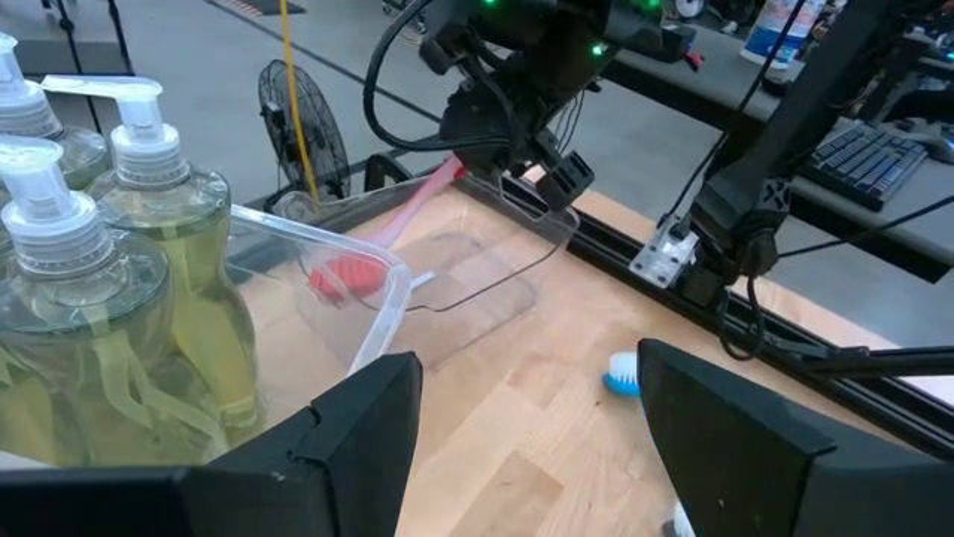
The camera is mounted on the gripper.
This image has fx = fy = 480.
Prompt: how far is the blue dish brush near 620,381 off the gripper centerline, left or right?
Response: Should be 4.6 inches to the right.

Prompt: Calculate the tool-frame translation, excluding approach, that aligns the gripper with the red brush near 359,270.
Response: The gripper should go 3.6 inches to the left and 2.1 inches down.

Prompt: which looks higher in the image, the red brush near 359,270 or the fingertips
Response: In the image, the red brush near 359,270 appears higher than the fingertips.

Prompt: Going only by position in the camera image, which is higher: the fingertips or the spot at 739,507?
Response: In the camera image, the fingertips appear higher than the spot at 739,507.

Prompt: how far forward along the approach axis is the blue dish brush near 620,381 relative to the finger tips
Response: The blue dish brush near 620,381: 11.3 inches.

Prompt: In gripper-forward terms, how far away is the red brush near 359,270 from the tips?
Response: Approx. 8.2 inches.

